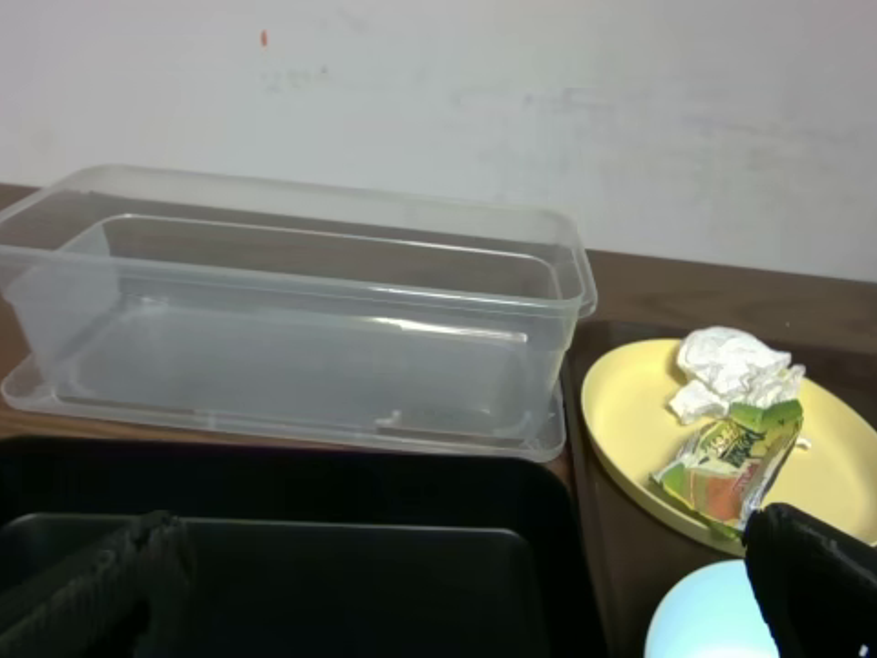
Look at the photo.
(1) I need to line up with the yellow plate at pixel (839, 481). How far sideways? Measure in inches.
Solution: right 8.8 inches
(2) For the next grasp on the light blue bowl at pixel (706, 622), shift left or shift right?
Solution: right
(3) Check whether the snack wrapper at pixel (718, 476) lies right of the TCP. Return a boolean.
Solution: true
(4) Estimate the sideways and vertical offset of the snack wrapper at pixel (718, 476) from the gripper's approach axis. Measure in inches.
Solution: right 5.6 inches, down 5.8 inches
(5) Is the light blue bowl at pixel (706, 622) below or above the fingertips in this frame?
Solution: below
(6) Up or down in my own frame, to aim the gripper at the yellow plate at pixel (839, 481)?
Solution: down
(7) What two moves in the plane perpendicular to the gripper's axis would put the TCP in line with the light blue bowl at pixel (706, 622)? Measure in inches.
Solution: right 3.9 inches, down 5.5 inches
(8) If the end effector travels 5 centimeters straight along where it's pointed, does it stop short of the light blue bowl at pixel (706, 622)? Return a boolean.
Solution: true
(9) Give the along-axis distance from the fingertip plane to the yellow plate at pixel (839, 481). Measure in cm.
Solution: 20.6 centimeters
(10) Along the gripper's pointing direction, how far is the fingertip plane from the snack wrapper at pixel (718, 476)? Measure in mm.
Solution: 191 millimeters
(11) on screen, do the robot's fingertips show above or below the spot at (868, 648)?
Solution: above
